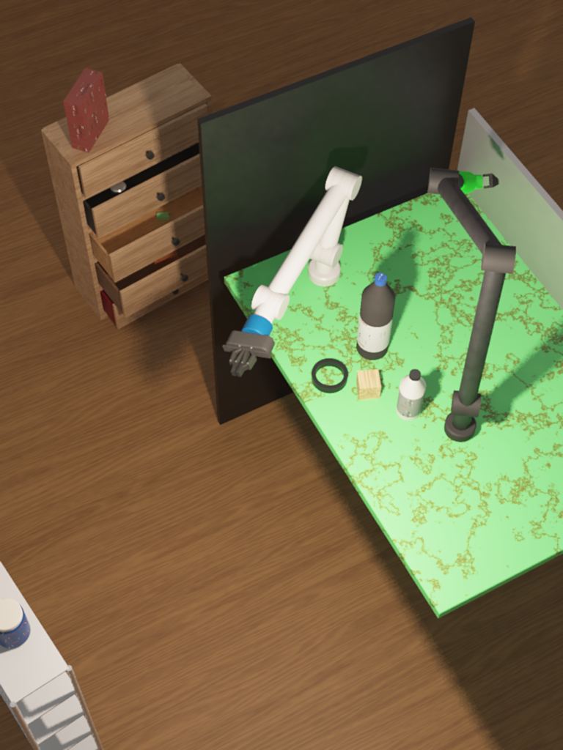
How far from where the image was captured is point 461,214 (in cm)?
285.2

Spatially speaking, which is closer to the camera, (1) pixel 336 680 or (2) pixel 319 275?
(2) pixel 319 275

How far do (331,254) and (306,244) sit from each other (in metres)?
0.165

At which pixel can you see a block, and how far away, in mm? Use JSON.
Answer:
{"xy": [368, 384], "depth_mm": 3248}

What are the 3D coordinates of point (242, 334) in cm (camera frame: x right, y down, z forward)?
(-10.0, -10.4, 314.9)

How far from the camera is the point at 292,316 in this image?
343.6 centimetres

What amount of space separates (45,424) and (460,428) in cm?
171.3

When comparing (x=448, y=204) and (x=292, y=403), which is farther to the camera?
(x=292, y=403)

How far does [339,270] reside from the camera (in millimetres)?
3486

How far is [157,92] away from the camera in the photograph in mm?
4046

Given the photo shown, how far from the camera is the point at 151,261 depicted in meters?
4.267

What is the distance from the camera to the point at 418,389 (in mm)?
3146

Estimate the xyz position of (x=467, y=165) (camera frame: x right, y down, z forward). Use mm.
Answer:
(546, -615, 3625)

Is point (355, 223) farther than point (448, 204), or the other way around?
point (355, 223)

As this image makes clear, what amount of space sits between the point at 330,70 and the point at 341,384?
2.689ft

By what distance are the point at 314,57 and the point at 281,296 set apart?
8.042ft

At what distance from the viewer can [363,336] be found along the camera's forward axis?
10.782 feet

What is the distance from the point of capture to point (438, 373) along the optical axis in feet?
10.945
